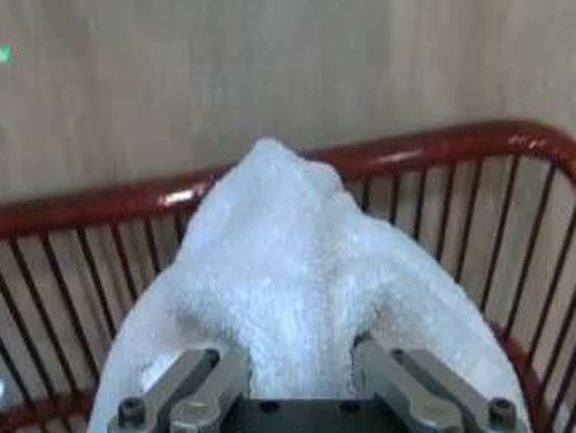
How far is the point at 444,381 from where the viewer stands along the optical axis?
0.151 metres

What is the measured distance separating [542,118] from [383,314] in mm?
187

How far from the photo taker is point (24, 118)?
0.917 ft

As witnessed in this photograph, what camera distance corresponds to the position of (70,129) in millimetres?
287

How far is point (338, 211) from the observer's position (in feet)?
0.672

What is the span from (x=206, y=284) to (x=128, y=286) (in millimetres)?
165

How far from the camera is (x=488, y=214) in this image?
346 millimetres

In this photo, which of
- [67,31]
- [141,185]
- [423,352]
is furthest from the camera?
[141,185]

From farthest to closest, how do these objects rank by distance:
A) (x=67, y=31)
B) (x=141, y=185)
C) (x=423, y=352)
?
(x=141, y=185), (x=67, y=31), (x=423, y=352)

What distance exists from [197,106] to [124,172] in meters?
0.054

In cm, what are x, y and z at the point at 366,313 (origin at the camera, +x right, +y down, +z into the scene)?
(2.5, 2.3, 18.2)

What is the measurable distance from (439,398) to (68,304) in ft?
0.851

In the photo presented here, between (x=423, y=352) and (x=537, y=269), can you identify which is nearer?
(x=423, y=352)

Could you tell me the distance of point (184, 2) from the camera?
254mm

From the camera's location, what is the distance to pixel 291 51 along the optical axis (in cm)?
27.6

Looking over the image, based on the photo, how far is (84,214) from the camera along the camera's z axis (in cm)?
29.7

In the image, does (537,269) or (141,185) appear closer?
(141,185)

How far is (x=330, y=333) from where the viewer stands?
0.176 meters

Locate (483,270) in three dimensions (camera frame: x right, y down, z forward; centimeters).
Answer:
(12.9, 2.7, 37.2)

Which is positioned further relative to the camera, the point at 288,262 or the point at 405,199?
the point at 405,199

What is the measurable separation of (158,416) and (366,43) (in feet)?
0.624

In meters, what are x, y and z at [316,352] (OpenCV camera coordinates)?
(0.009, 0.031, 0.173)

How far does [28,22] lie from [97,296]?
0.142 meters
